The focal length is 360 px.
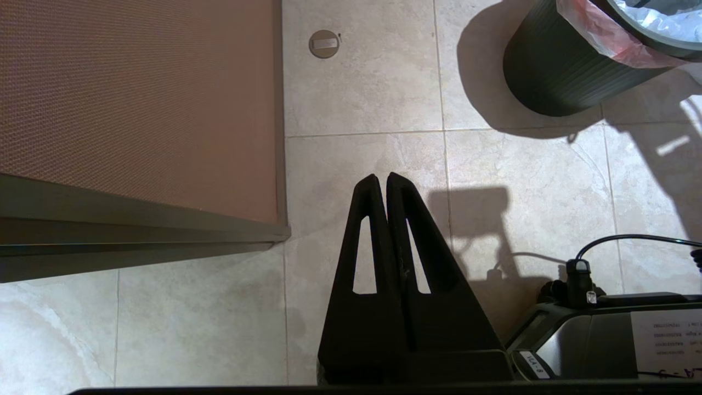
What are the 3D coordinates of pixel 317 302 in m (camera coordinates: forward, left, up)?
(0.642, 0.056, -0.179)

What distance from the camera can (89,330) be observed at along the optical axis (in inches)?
25.19

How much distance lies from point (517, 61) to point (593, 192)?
28.0 centimetres

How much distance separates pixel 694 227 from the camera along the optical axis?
650mm

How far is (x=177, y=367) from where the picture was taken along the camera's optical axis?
63.3 cm

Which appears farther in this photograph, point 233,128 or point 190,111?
point 233,128

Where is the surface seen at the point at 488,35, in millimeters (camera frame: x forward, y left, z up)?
(696, -275, 326)

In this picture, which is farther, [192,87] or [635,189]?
[635,189]

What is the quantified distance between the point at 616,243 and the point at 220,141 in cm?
70.3

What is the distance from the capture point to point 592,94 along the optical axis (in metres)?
0.556

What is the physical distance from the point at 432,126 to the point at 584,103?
0.253m

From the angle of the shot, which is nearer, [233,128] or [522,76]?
[233,128]

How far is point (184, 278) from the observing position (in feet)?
2.123

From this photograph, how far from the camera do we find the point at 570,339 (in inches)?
15.24

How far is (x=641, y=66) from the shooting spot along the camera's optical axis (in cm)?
44.0

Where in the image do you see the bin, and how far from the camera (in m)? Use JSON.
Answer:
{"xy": [559, 72], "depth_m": 0.543}

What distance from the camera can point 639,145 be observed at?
0.669 meters

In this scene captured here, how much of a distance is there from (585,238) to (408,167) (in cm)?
35.2
